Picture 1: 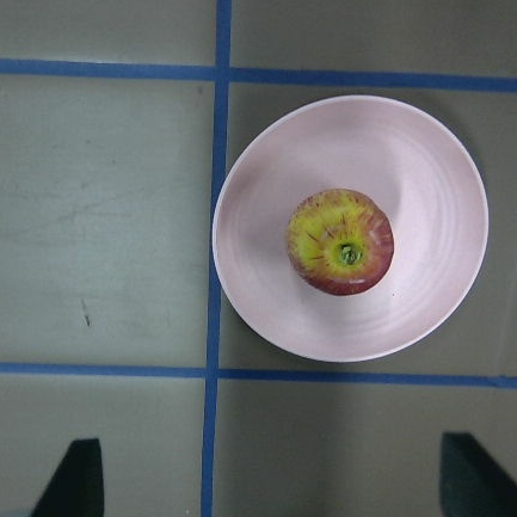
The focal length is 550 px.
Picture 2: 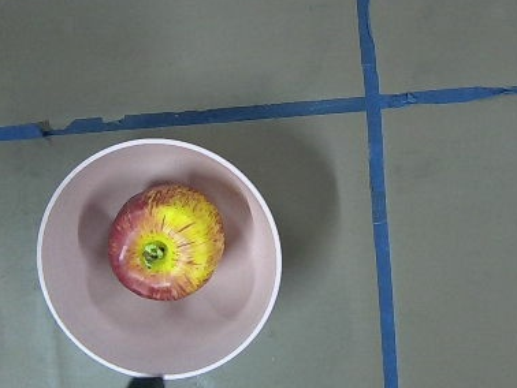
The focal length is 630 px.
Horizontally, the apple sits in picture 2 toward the left.
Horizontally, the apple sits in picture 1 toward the right.
